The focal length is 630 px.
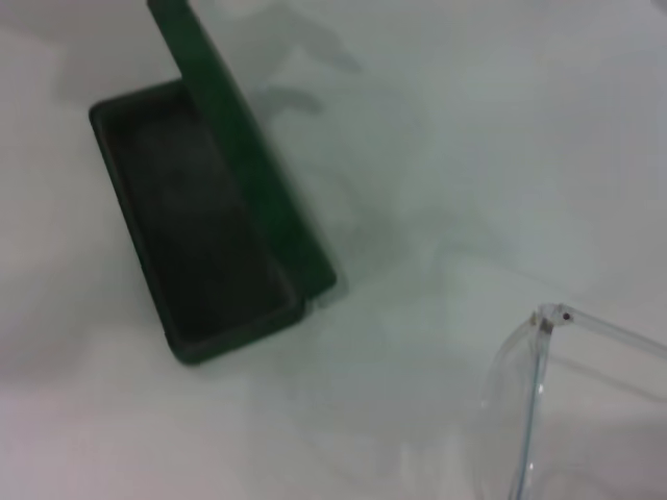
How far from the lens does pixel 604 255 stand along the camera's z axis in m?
0.338

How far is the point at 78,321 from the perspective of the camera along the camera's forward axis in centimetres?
30.4

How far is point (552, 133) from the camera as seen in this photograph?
381 mm

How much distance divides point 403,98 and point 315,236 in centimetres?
11.7

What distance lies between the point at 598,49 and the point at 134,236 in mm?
318

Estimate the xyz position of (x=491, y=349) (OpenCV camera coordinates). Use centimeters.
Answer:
(7.3, 4.8, 30.7)

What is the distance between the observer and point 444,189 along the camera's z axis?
356 millimetres

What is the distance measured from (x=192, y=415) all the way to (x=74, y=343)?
2.65 inches

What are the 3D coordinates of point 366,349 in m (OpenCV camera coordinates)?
(0.012, 0.047, 0.303)

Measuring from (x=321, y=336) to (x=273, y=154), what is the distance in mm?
116

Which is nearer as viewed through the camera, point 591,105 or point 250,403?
point 250,403

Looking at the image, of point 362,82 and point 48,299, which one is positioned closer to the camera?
point 48,299

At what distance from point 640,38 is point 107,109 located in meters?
0.346

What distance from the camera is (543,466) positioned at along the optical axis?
0.278m

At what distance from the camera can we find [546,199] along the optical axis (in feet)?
1.168

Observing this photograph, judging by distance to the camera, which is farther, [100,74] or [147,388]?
[100,74]

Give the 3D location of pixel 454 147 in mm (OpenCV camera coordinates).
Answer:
(67, -61, 372)

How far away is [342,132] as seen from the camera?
0.374 m

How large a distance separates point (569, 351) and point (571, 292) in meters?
0.034

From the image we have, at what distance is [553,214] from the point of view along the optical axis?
0.351m

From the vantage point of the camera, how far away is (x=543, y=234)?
343 mm
